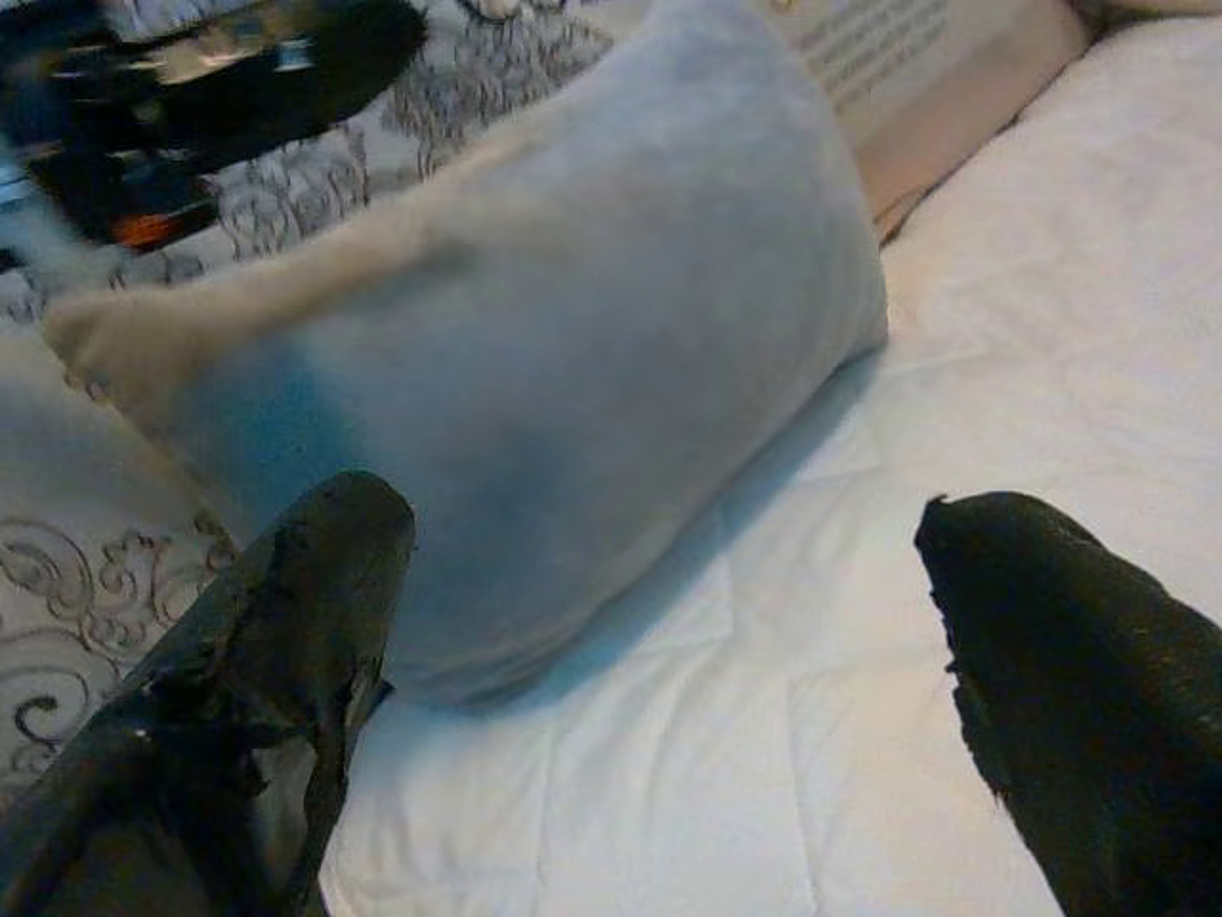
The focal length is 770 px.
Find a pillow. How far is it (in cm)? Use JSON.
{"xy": [573, 325], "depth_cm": 33.6}
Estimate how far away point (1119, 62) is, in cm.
78.4
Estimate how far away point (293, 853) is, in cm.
6.7
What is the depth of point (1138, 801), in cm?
6.3
